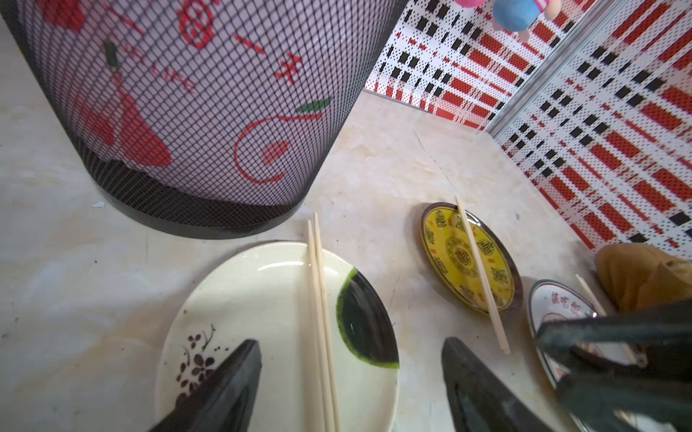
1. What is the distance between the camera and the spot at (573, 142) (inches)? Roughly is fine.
24 in.
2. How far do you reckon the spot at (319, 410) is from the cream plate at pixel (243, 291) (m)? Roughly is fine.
0.09 m.
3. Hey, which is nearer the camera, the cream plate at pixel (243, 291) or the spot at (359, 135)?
The cream plate at pixel (243, 291).
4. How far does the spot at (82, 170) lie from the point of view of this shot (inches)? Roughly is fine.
7 in.
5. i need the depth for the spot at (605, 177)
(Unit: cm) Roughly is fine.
56 cm.
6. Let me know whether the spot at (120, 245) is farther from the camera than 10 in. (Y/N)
N.
